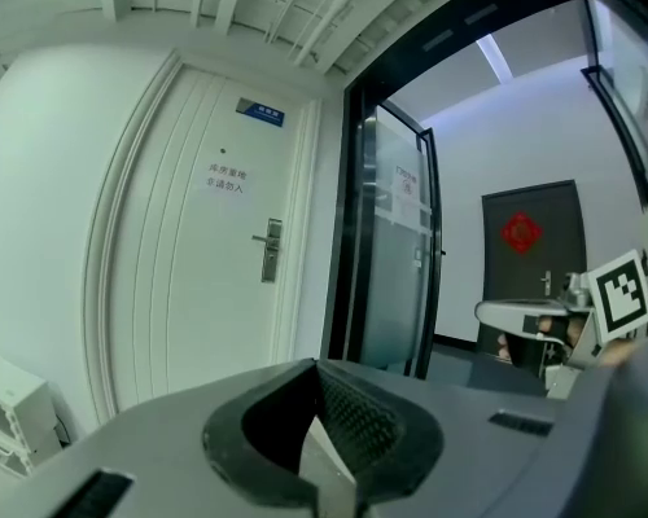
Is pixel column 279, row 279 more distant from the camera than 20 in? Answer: Yes
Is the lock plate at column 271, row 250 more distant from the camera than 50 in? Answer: No
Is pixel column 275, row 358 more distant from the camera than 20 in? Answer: Yes
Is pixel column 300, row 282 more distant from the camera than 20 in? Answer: Yes
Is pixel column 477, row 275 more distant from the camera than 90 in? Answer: Yes
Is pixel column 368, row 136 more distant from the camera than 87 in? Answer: No
